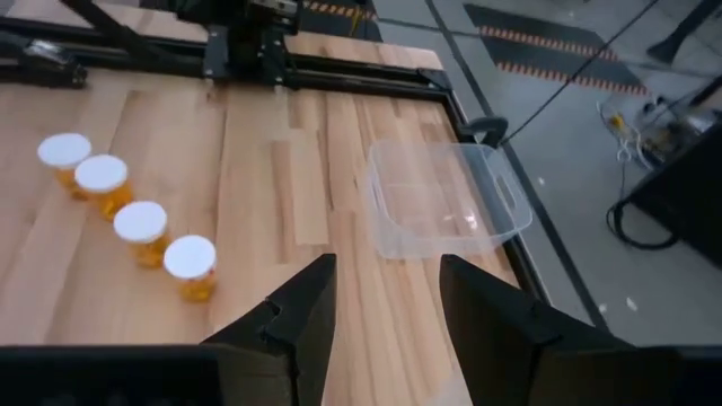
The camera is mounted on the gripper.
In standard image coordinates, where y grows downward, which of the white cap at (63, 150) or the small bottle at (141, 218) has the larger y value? the small bottle
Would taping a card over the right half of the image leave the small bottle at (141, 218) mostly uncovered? yes
